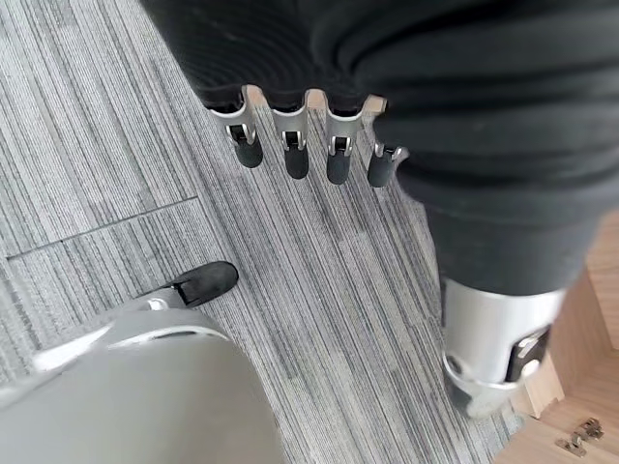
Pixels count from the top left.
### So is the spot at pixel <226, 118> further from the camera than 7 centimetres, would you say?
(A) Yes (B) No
(A) Yes

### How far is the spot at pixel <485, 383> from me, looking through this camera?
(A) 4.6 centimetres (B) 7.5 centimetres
(B) 7.5 centimetres

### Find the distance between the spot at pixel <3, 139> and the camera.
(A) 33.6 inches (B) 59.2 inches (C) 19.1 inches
(C) 19.1 inches

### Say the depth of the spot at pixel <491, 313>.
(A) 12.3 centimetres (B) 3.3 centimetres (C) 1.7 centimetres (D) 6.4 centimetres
(D) 6.4 centimetres

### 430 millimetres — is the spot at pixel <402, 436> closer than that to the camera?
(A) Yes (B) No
(B) No

